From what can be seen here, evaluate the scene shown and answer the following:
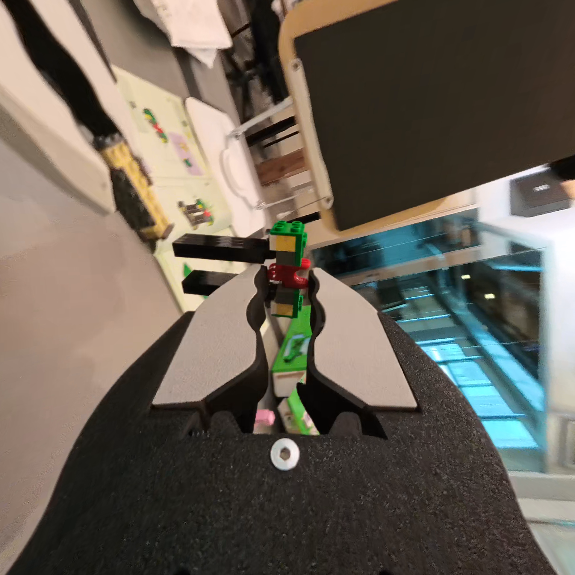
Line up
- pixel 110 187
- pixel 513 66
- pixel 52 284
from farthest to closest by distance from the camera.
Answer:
pixel 513 66
pixel 52 284
pixel 110 187

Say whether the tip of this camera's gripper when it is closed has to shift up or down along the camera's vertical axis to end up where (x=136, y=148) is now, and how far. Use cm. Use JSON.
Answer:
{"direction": "up", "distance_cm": 6.7}

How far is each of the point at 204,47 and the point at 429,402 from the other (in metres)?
0.535

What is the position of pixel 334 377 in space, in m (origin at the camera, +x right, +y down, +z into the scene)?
(0.014, 0.026, 0.069)

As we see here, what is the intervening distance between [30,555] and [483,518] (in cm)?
7.8

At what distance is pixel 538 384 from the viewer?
10.854ft

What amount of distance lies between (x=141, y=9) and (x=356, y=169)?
33.7 cm

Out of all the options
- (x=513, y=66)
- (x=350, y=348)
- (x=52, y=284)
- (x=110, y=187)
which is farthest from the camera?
(x=513, y=66)

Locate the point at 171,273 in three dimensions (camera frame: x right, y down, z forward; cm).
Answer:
(-12.9, -1.5, 27.0)

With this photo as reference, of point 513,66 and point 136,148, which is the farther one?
point 513,66

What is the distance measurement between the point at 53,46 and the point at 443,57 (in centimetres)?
48.9

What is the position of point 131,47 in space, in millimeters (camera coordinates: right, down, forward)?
(-182, -280, 282)

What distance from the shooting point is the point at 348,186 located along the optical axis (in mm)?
412

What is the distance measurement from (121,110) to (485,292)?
226.06 inches

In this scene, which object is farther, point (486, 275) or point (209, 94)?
point (486, 275)

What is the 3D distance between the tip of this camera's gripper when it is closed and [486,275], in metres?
5.364

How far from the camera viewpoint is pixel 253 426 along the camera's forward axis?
1.141 ft

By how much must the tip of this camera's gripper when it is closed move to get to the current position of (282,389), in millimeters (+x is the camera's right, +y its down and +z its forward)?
(-9, 192, 287)

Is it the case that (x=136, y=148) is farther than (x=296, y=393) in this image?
No

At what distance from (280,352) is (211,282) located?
0.382 m

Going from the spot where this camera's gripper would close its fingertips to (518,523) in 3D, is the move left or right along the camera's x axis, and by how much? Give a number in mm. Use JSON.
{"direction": "right", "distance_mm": 42}

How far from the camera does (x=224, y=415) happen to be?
59 millimetres

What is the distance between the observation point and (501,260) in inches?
134.24

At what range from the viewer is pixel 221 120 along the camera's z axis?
0.453 m

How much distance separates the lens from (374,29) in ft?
1.144

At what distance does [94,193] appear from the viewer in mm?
112

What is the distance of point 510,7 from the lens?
0.349m
